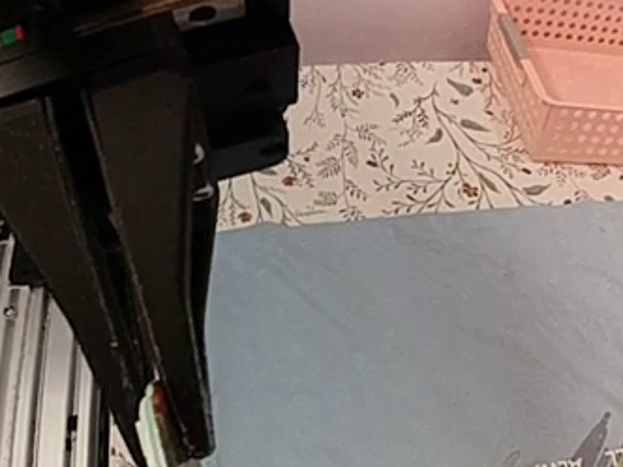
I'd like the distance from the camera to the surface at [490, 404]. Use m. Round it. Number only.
0.45
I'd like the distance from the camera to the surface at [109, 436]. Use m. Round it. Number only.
0.42
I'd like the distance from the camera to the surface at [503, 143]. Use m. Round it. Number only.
0.62
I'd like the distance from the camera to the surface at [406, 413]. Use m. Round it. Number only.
0.44
